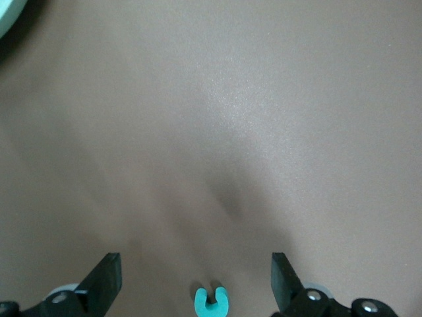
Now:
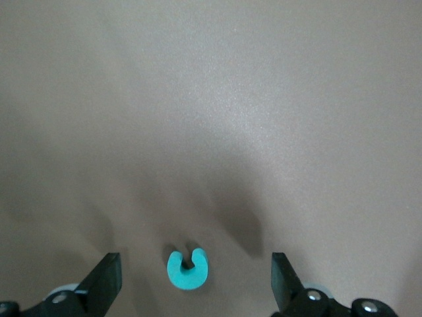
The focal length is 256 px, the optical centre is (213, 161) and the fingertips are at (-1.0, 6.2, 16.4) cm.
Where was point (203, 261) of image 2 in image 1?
[225, 299]
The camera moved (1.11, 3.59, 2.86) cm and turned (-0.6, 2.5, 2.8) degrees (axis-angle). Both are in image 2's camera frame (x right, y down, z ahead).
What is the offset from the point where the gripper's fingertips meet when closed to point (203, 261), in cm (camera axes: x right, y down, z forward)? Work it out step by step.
In image 1: (225, 299)
Lens distortion: small
Without the rotation = (225, 299) rotated by (0.6, -2.5, -2.8) degrees = (220, 295)
Shift in y = 295 - 261 = 34 px
Pixels from centre = 295 - 161 = 134 px
Depth = (focal length × move down - pixels from centre × move ahead) / shift = (256 × 3.59 - 134 × 2.86) / 34 = (919.04 - 383.24) / 34 = 535.8 / 34 = 15.8 cm
Right of the camera = (x - centre x) × depth / focal length = (203 - 213) × 15.8 / 256 = -0.6 cm
Down from the camera = (y - centre y) × depth / focal length = (261 - 161) × 15.8 / 256 = 6.2 cm
From the fingertips = (right, down, depth) - fingertips = (-0.6, 6.2, 15.8) - (-1.0, 6.2, 16.4) = (0.4, 0.0, -0.6) cm
If I closed now, would that point be between the fingertips? yes
